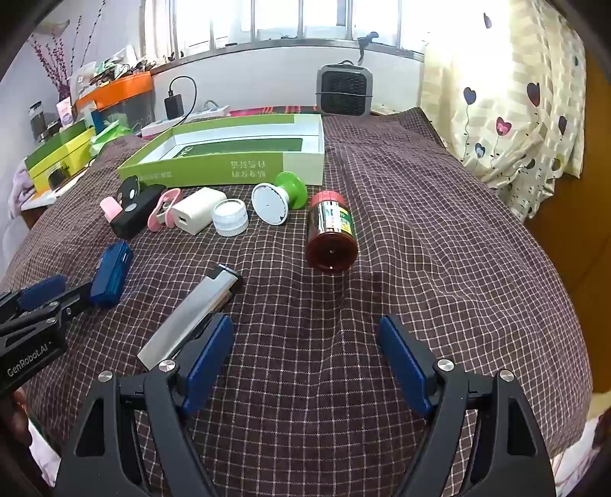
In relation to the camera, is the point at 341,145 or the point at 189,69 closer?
the point at 341,145

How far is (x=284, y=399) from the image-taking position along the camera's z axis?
9.2cm

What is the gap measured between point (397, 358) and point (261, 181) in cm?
19.3

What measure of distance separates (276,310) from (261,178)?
5.50 inches

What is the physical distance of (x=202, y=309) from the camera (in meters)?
0.116

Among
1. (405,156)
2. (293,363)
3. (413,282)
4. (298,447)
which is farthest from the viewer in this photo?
(405,156)

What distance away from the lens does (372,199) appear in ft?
0.588

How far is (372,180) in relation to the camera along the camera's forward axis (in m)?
0.198

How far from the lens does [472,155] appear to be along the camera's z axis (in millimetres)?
396

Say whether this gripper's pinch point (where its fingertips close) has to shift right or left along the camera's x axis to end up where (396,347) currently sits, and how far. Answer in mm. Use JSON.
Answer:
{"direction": "right", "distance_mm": 38}

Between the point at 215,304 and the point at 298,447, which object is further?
the point at 215,304

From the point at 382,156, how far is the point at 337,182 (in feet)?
0.325

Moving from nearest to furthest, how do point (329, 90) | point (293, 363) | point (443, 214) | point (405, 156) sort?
point (293, 363)
point (443, 214)
point (405, 156)
point (329, 90)

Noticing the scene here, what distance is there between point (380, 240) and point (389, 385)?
0.090m

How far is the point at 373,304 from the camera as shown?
0.123m

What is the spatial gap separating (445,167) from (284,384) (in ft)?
1.075

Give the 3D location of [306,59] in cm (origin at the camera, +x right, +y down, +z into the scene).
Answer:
(0.8, -55.4, 49.0)

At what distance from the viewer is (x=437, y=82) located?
43.7 cm

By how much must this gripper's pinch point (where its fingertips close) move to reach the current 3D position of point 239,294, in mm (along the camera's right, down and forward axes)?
(-39, -14, 3)

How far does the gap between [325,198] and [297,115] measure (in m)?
0.211

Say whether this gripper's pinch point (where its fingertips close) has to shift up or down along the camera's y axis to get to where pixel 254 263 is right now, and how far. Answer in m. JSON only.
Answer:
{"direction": "up", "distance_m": 0.032}

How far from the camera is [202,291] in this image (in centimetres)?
12.4

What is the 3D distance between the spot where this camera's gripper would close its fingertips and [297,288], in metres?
0.020

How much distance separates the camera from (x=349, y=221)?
0.140 m

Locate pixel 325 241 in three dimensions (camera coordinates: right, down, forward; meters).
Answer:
(0.012, -0.008, 0.130)

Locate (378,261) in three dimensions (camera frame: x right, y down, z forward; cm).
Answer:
(4.5, 0.3, 13.8)
